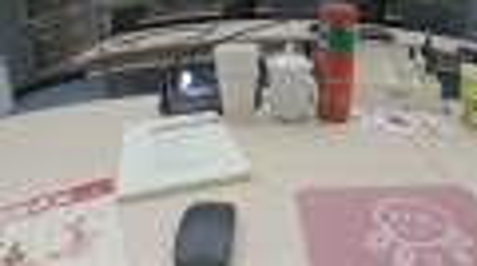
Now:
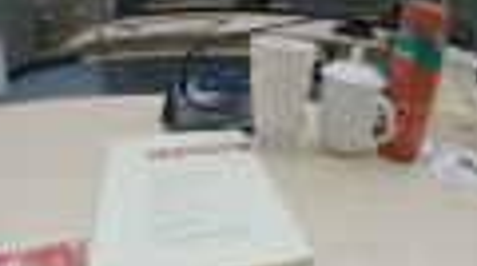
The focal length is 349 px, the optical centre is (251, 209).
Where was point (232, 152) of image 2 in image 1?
[208, 124]
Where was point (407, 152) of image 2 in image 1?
[337, 114]
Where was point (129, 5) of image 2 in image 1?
[124, 21]
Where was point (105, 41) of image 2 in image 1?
[107, 56]
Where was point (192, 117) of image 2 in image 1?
[182, 105]
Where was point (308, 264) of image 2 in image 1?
[248, 176]
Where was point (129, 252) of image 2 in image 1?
[140, 178]
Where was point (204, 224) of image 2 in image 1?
[187, 161]
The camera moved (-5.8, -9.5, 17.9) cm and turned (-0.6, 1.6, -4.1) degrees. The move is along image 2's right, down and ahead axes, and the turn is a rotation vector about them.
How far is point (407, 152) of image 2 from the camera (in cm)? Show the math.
Same point in image 1: (337, 114)
Lens distortion: too large to triangulate
Depth by eye ≈ 43.9 cm
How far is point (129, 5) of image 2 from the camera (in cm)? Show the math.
Same point in image 1: (124, 21)
Lens distortion: too large to triangulate
Depth by eye ≈ 382.4 cm
